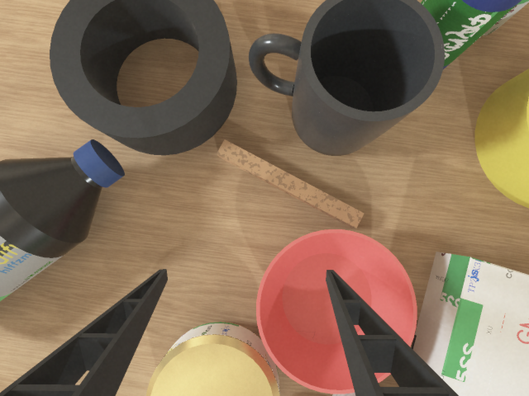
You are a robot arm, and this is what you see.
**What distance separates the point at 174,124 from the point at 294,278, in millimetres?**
About 133 mm

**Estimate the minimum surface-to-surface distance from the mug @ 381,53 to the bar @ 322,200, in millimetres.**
About 27 mm

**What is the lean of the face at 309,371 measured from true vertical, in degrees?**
About 24 deg

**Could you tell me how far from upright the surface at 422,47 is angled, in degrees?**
About 0 deg

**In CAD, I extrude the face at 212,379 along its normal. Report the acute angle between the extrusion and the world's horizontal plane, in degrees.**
About 90 deg

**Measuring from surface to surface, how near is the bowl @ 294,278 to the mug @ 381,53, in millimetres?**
About 54 mm

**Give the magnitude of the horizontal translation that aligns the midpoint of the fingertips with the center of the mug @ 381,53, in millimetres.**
About 127 mm

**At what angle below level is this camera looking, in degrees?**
About 85 deg

